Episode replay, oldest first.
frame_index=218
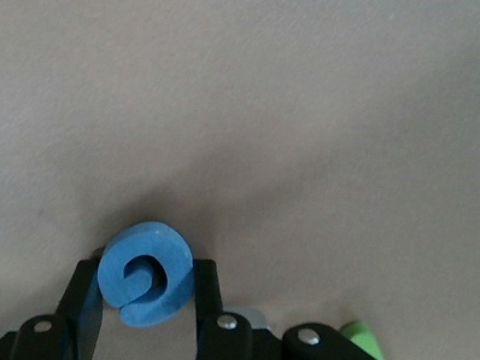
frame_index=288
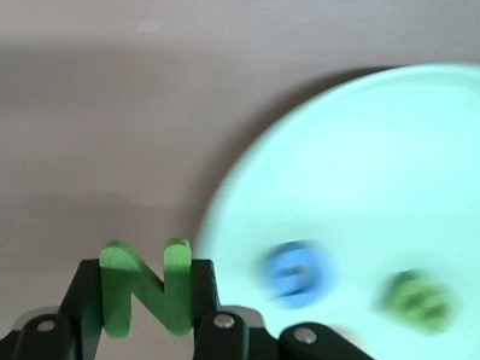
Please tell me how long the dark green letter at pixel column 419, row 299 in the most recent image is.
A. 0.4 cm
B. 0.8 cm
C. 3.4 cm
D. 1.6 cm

C.

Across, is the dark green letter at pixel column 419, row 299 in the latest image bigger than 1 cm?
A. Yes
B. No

A.

